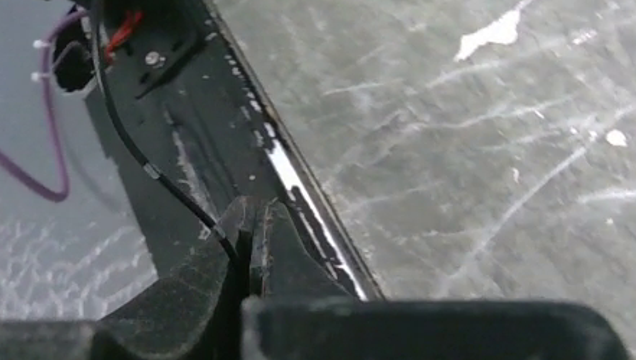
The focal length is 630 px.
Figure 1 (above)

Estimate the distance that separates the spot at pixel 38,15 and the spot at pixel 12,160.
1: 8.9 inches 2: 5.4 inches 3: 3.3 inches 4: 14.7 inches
2
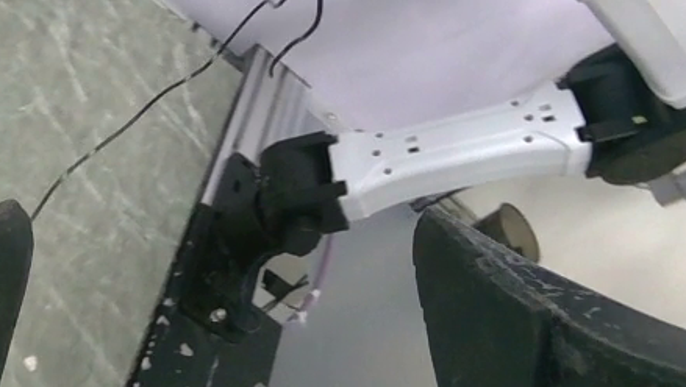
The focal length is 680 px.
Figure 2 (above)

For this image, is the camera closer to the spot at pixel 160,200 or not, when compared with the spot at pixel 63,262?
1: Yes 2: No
2
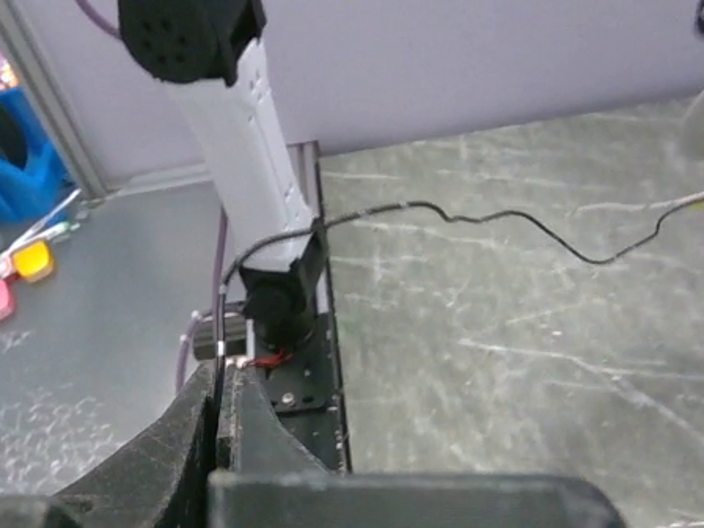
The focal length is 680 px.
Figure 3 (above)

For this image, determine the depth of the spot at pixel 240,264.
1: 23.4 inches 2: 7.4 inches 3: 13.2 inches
1
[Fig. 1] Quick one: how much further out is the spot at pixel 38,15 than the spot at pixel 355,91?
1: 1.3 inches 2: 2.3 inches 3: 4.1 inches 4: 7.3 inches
4
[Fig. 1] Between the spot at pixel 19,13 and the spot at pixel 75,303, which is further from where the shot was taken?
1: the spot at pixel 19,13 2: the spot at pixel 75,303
1
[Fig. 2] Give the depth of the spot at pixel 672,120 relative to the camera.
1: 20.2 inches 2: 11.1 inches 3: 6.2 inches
1
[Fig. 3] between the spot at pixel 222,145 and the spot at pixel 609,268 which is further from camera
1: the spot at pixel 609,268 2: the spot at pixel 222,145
1
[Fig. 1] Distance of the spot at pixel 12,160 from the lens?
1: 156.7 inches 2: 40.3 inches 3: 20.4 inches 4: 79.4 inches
3
